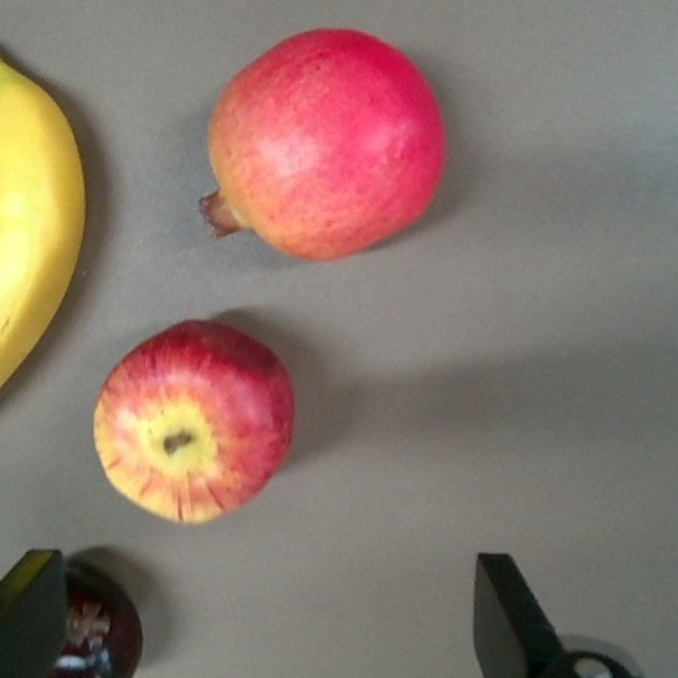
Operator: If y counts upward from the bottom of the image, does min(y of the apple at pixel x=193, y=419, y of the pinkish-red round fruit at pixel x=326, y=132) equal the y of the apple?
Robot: yes
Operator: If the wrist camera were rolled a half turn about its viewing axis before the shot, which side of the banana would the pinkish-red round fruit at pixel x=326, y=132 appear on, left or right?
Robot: left
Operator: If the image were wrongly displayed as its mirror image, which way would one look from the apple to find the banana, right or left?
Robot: right
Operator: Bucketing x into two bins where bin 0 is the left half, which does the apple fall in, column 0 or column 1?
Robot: column 0
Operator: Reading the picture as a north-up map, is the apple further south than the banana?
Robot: yes
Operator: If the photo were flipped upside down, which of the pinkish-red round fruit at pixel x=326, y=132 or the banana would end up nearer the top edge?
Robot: the banana
